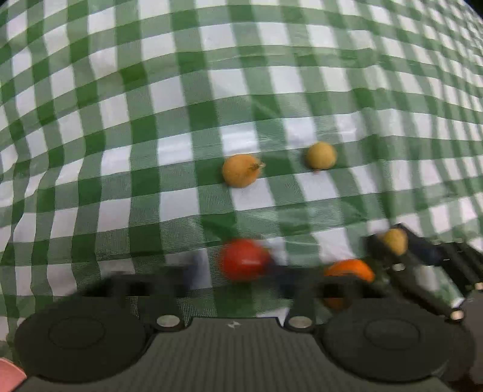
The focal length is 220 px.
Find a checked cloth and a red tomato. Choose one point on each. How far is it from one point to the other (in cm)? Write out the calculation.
Checked cloth: pixel (126, 102), depth ≈ 19.3 cm
Red tomato: pixel (244, 260), depth ≈ 14.0 cm
Offset across the image ≈ 18.1 cm
Depth offset = 19.3 − 14.0 = 5.3 cm
Distance = √(offset across the image² + depth offset²) = √(18.1² + 5.3²) = 18.9 cm
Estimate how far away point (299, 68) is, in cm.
20.0
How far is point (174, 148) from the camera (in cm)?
20.1
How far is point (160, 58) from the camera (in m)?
0.18
